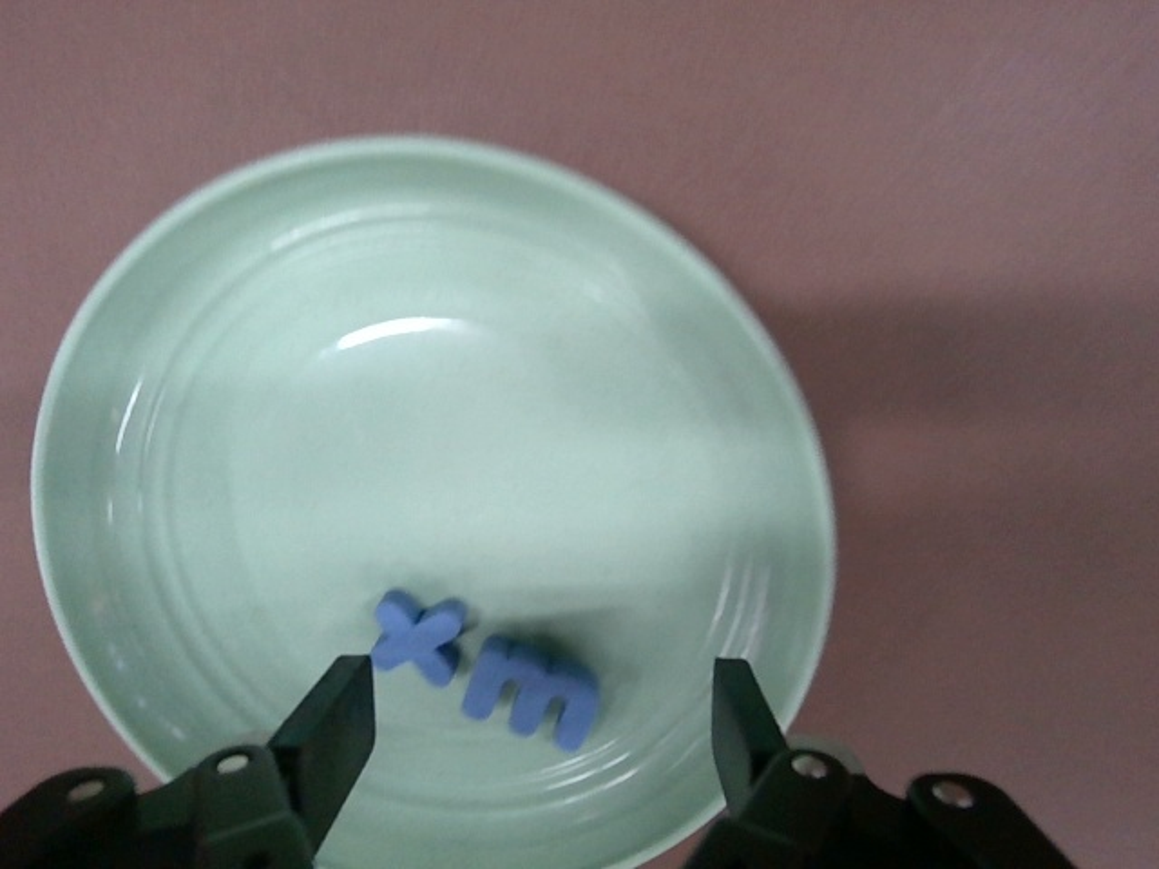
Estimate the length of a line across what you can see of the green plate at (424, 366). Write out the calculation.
Real size ≈ 19.5 cm
Edge pixels: (33, 503), (830, 503)
Apparent size = 830 - 33 = 797 px
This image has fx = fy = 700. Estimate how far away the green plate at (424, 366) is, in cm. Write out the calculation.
Depth = focal length × real size / apparent size = 700 × 19.5 / 797 = 17.1 cm
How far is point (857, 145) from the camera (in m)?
0.17
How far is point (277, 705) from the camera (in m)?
0.21
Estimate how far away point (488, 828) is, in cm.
20.6
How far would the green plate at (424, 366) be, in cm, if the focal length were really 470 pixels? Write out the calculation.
Depth = focal length × real size / apparent size = 470 × 19.5 / 797 = 11.5 cm
